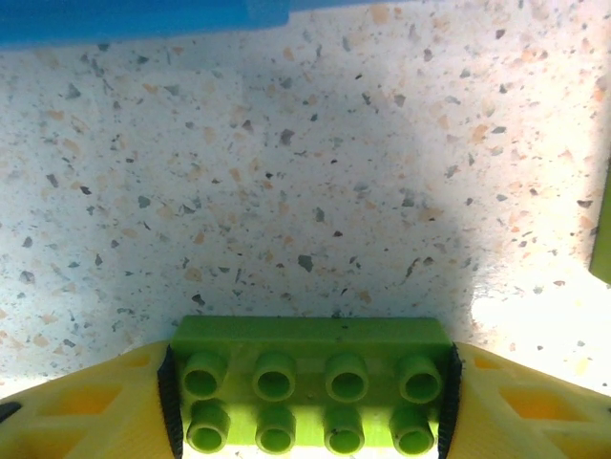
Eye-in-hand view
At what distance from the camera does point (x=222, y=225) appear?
Looks like 8.4 centimetres.
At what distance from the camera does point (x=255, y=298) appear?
Looks like 9.0 centimetres.
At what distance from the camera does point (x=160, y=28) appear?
Looks like 7.1 centimetres.
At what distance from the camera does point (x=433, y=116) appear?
Looks like 7.6 centimetres.
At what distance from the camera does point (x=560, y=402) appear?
Looks like 6.5 centimetres.
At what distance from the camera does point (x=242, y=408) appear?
Looks like 8.7 centimetres.
